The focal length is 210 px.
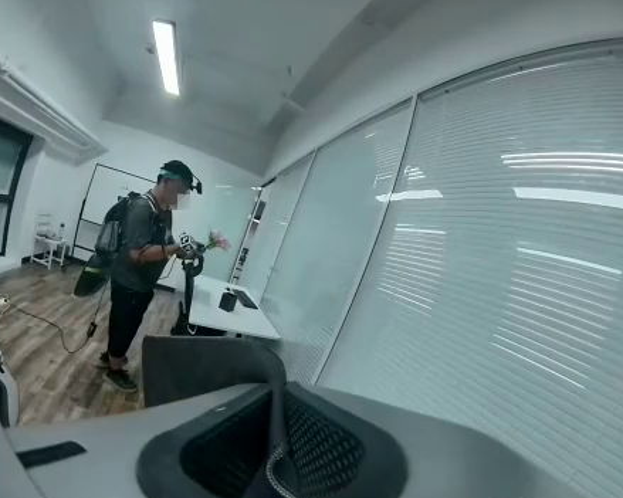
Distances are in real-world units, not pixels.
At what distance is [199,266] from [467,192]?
1.79 metres

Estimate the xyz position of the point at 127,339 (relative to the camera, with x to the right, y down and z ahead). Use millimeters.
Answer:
(-1300, 615, 1104)

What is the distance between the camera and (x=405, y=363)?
0.67m

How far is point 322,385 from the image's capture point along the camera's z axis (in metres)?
0.93

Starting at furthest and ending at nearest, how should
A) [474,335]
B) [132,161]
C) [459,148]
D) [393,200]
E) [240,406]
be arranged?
1. [132,161]
2. [393,200]
3. [459,148]
4. [474,335]
5. [240,406]

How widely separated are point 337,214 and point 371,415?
54.53 inches

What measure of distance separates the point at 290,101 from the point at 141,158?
2.62 meters

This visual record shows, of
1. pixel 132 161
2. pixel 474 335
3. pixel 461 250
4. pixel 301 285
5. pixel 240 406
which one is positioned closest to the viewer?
pixel 240 406

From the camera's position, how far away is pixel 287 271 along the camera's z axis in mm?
1746

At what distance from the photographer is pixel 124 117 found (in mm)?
2655

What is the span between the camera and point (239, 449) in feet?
0.23

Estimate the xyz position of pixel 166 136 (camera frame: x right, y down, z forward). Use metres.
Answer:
(-2.452, -2.060, 3.115)

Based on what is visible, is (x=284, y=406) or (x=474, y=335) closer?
(x=284, y=406)

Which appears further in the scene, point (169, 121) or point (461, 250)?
point (169, 121)

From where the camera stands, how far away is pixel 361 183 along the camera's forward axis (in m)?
1.32

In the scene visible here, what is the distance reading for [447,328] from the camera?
1.993ft

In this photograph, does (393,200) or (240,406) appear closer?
(240,406)

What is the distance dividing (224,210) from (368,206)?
3311 millimetres

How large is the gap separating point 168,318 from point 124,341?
158.6 centimetres

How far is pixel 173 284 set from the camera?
3489 mm

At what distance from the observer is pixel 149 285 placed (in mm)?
1163

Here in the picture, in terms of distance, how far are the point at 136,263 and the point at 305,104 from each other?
11.133ft

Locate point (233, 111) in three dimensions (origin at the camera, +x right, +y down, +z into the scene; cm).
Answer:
(-139.5, -265.8, 362.7)
